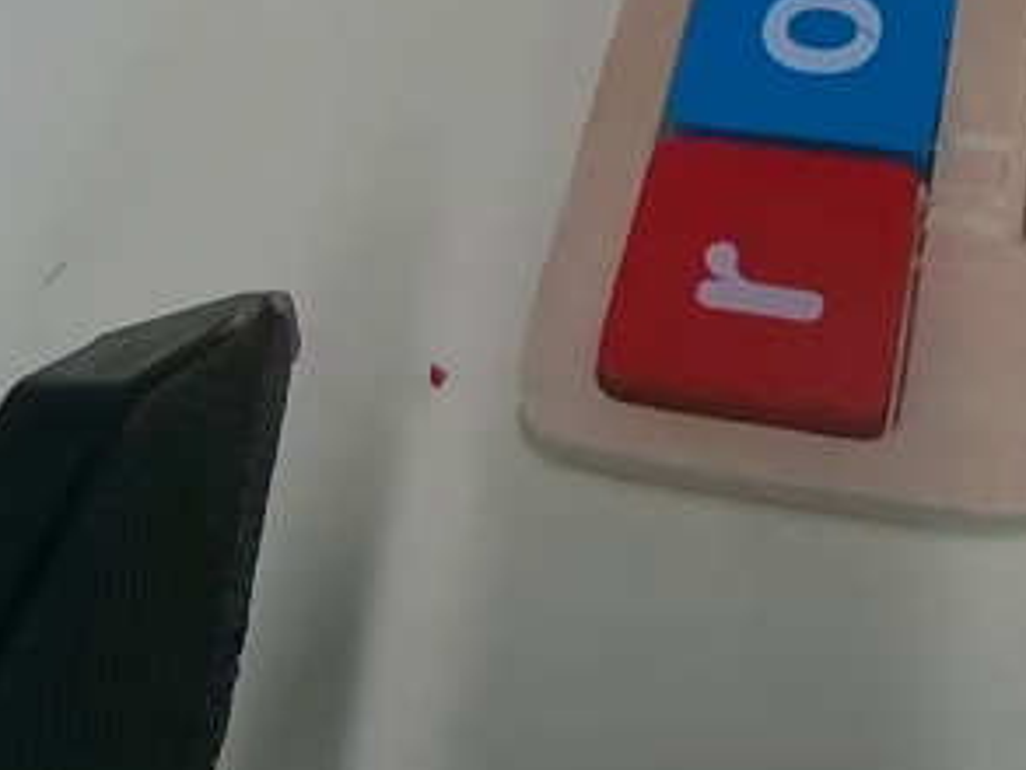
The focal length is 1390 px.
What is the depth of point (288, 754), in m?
0.129
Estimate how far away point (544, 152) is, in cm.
16.2
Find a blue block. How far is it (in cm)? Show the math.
Pixel: (814, 33)
Edge pixels: (689, 18), (942, 60)
Size in the image = sqrt((942 - 689)^2 + (60 - 18)^2) = 256 px
Real size: about 2.8 cm
Depth = focal length * real size / size in the image = 1390 * 2.8 / 256 = 15.2 cm
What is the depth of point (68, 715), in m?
0.067
